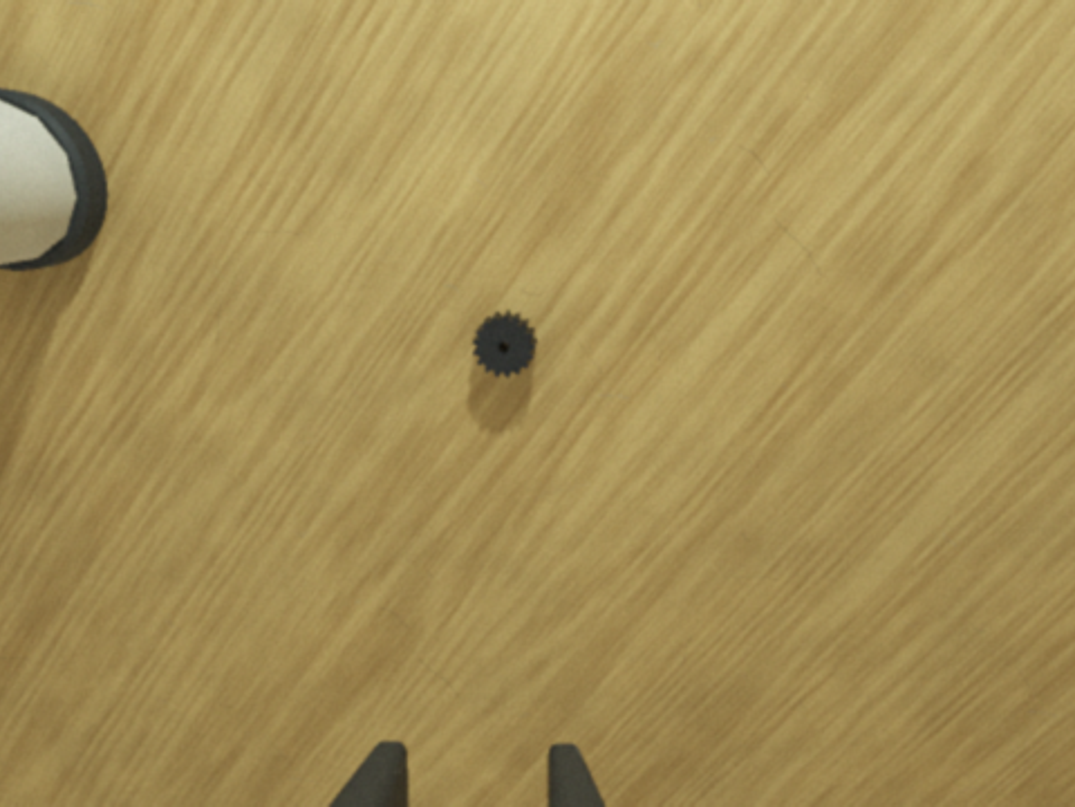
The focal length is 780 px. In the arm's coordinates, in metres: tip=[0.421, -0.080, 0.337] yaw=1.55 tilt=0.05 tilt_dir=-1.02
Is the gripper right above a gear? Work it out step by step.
Gear: pixel (502, 353)
Going straight down, the gripper lands at: (550, 356)
Gap right in the image ~ -0.024 m
Gap up in the image ~ 0.004 m
Image right, in the arm's axes = (cos(yaw), sin(yaw)) = (cos(1.55), sin(1.55)) = (0.021, 1.000)
Image up, in the arm's axes = (-sin(yaw), cos(yaw)) = (-1.000, 0.021)
Move = gap right * image right + gap up * image up = -0.024 * (0.021, 1.000) + 0.004 * (-1.000, 0.021) = (-0.005, -0.024) m
Target = tip + move = (0.421, -0.080) + (-0.005, -0.024) = (0.416, -0.104) m
Length of the move = sqrt((-0.005)**2 + (-0.024)**2) = 0.025 m
Lined up (within 0.02 m)? 0.025 >= 0.02, so no
